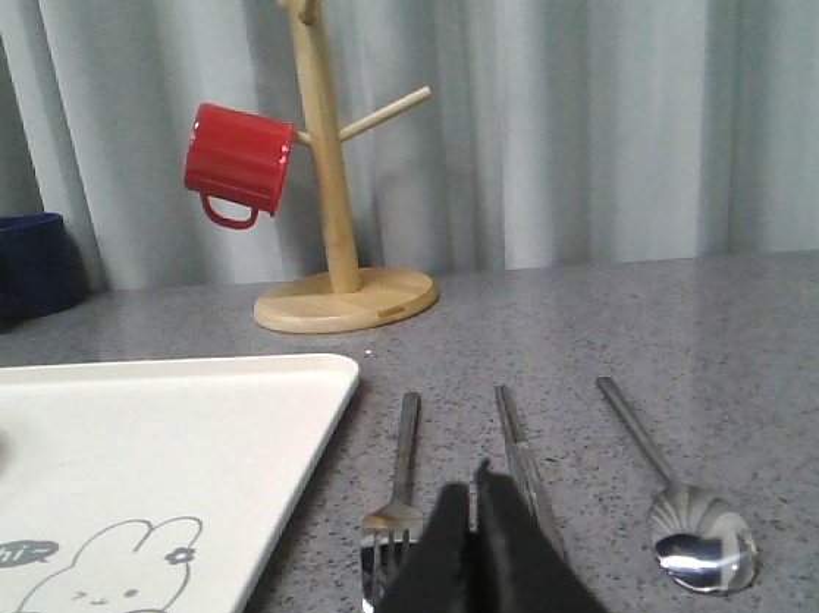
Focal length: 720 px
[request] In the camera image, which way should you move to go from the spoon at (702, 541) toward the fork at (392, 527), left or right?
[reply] left
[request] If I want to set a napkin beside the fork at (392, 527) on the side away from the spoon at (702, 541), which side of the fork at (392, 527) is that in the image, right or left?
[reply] left
